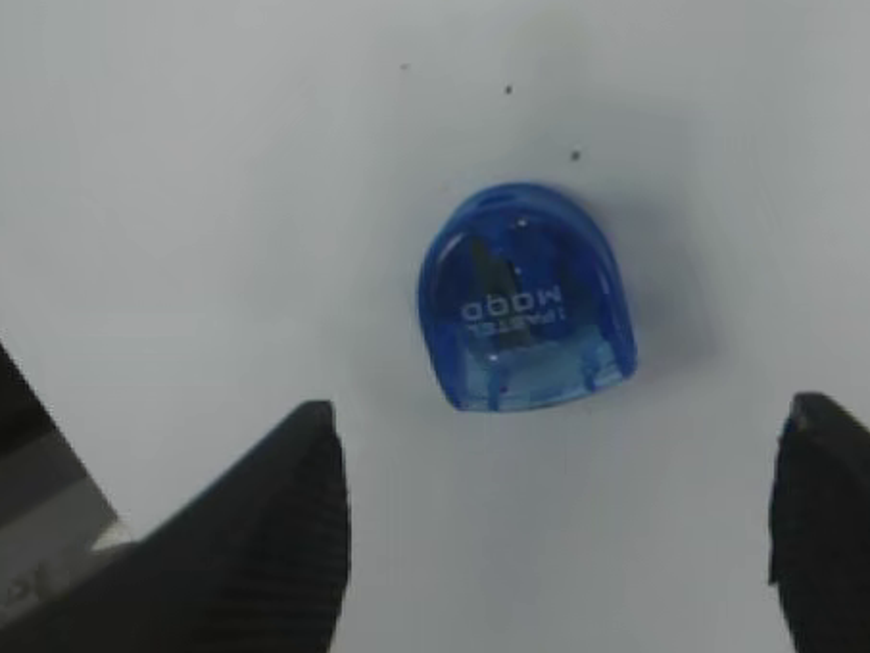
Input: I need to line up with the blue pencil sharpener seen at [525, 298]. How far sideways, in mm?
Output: 5mm left.
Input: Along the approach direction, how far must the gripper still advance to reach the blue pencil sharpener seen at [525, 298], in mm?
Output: 45mm.
